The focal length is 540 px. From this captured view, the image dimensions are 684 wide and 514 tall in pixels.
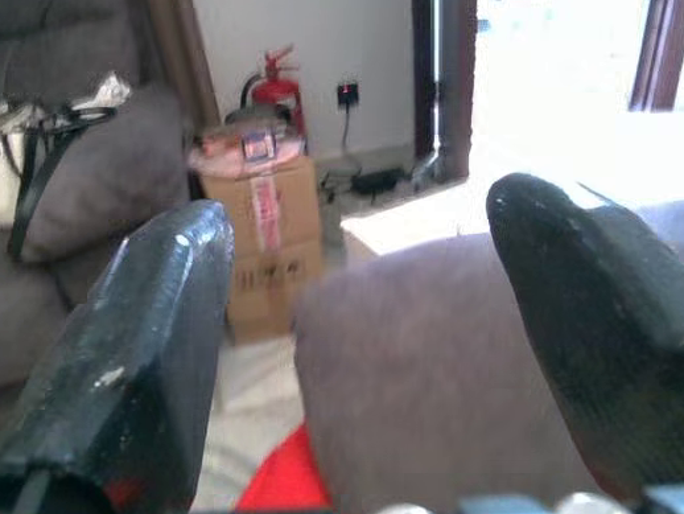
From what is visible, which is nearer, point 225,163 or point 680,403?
point 680,403

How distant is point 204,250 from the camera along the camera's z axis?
3.02 inches

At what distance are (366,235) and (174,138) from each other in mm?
387

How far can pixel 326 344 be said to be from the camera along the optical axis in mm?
428

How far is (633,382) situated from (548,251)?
0.074 ft

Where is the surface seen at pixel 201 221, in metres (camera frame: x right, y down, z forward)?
(-0.022, -0.006, 0.081)

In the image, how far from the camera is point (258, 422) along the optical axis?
3.409 ft

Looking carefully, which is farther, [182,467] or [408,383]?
[408,383]

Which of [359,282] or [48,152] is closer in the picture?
[359,282]

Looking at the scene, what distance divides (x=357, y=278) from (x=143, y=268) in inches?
15.97

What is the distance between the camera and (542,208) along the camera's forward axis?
83 millimetres

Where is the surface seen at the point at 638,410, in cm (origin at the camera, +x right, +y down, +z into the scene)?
(3.6, 1.9, 6.6)

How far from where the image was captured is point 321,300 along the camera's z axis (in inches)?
18.34

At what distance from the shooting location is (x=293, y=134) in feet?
3.814

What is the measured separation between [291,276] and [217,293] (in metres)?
1.084

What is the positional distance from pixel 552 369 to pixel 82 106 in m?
1.203

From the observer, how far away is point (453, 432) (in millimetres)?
367

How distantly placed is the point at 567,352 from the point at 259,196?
1.011 meters

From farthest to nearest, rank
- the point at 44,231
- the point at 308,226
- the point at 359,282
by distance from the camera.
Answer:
the point at 308,226 > the point at 44,231 > the point at 359,282

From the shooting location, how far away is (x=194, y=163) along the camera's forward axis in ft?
3.658

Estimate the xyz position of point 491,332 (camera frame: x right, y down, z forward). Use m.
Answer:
(0.111, 0.056, 0.403)

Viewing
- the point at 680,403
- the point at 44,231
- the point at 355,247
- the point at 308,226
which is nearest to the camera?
the point at 680,403

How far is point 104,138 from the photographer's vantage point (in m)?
0.858
